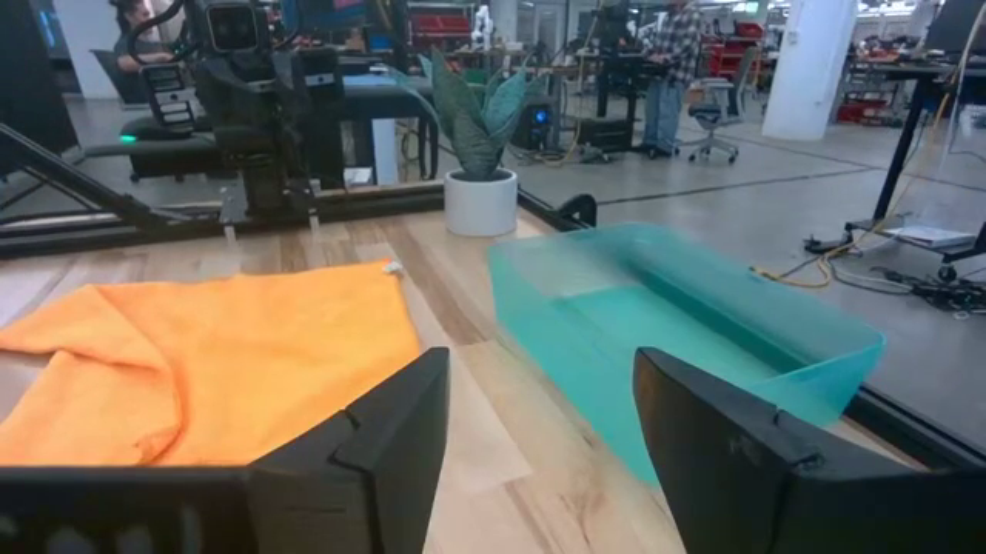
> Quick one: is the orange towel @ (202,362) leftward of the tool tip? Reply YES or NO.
YES.
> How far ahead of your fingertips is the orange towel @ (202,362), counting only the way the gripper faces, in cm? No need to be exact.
Around 25 cm to go.
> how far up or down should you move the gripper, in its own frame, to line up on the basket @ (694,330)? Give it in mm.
It's 146 mm down.
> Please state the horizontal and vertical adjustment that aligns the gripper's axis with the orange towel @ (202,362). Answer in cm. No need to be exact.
It's 25 cm left and 15 cm down.
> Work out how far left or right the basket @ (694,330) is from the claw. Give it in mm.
That's 170 mm right.
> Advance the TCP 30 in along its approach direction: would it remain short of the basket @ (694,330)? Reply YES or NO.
NO.
